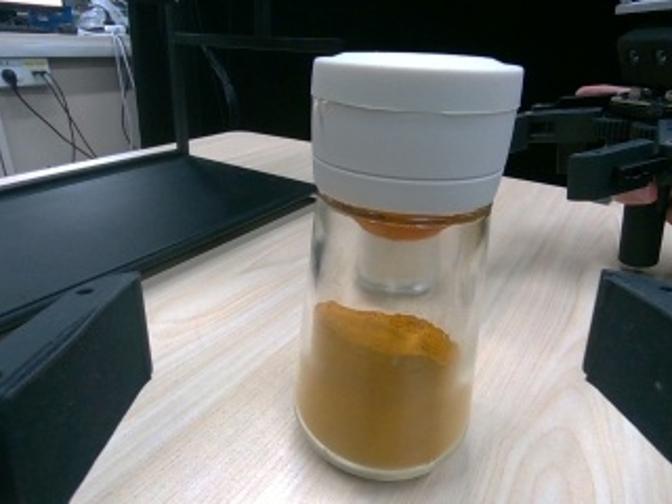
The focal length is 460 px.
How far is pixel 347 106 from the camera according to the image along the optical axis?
0.11 metres

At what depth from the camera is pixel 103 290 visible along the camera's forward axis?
0.08 m

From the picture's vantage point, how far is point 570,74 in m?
0.95

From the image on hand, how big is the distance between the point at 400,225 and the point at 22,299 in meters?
0.22

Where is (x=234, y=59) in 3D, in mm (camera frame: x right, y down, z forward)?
(-312, -587, 1388)

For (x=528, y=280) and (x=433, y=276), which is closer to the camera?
(x=433, y=276)

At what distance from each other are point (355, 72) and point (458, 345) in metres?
0.09

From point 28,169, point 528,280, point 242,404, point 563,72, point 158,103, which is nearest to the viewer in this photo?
point 242,404

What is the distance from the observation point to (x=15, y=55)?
1.34 metres

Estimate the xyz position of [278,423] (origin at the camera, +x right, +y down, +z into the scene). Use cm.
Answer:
(-2.2, 6.6, 17.6)

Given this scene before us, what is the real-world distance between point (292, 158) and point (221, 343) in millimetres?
371

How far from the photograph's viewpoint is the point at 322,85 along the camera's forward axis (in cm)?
11.4

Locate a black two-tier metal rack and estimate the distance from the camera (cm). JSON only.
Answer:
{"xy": [43, 229], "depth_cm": 31.7}

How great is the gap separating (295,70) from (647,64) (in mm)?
1147

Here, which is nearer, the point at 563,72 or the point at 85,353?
the point at 85,353

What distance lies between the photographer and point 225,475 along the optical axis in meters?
0.15

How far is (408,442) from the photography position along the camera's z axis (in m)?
0.15

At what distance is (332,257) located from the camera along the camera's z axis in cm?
13.4
